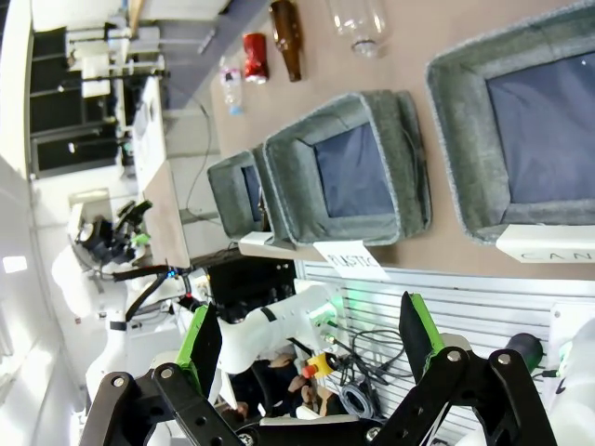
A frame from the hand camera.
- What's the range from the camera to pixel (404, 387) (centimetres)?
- ~78.6 centimetres
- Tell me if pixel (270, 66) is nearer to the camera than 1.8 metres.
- yes
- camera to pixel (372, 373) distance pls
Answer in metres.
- ~0.864 metres
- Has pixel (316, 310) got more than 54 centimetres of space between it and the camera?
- yes
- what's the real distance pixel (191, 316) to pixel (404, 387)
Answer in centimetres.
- ~173.4 centimetres
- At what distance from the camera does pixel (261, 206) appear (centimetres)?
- ~91.9 centimetres
